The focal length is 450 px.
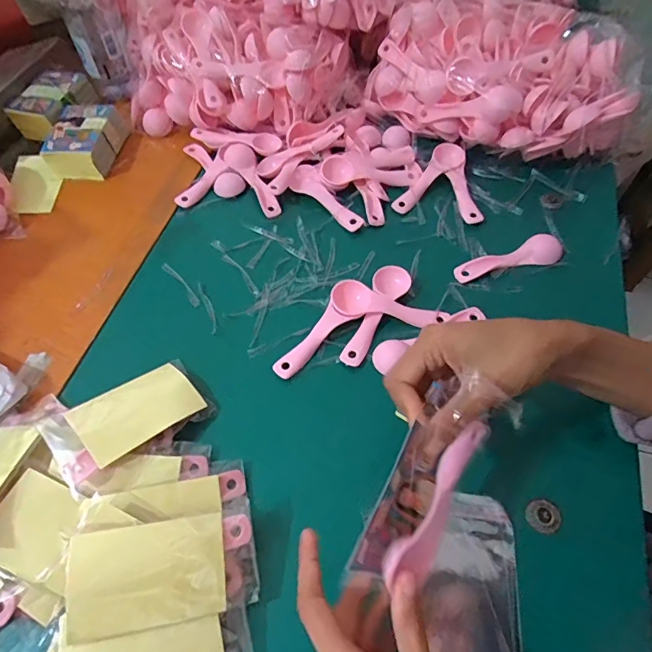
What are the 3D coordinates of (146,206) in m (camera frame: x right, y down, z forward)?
(-0.202, -0.134, 0.512)

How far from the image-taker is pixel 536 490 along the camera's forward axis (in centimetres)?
36.6

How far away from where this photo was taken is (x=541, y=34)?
459mm

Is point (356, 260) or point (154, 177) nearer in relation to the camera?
point (356, 260)

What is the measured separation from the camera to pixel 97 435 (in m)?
0.342

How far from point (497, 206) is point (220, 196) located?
0.310 meters

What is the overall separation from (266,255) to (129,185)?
20.0cm

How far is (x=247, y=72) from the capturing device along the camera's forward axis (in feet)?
1.724

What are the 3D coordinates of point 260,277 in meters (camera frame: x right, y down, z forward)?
(-0.066, -0.049, 0.461)

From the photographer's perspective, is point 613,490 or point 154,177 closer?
point 613,490

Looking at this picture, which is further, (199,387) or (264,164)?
(264,164)

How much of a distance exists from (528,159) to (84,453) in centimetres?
51.5

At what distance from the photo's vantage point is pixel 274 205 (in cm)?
50.9

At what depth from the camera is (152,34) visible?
0.532 meters

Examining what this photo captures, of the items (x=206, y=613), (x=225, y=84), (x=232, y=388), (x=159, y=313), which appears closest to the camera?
(x=206, y=613)

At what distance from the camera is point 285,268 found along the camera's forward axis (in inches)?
18.41

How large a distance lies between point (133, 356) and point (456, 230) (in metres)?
0.349

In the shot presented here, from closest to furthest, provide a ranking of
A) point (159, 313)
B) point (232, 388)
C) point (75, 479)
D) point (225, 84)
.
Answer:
point (75, 479), point (232, 388), point (159, 313), point (225, 84)

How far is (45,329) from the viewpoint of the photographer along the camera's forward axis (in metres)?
0.434

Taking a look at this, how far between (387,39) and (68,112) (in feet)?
1.298

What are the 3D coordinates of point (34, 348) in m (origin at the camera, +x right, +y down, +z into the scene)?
(-0.272, 0.021, 0.423)

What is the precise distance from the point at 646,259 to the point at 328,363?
47.36 inches

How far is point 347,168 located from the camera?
51.6 centimetres
